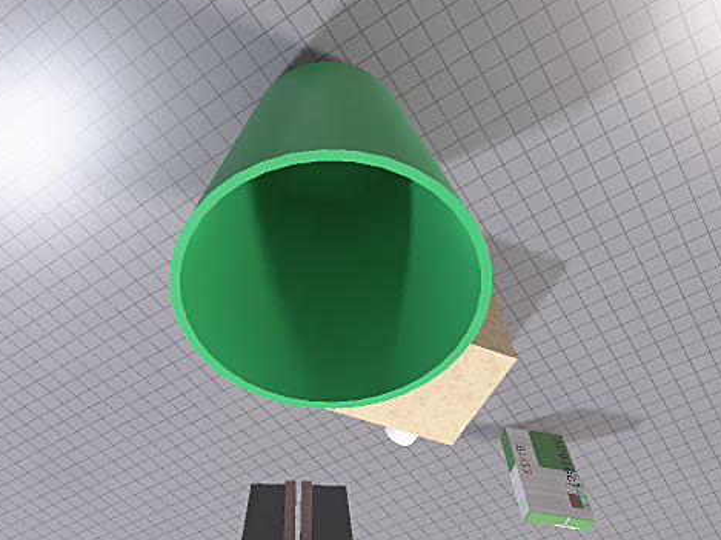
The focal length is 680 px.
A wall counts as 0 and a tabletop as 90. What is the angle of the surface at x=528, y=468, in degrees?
0°.
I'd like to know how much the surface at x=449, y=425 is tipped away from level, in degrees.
0°.
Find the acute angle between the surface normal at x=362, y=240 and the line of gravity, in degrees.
83°.
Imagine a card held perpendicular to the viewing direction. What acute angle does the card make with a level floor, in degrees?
35°.
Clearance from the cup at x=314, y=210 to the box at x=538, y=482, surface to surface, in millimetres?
163 mm.
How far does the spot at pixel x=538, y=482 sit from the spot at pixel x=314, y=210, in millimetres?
190 mm.
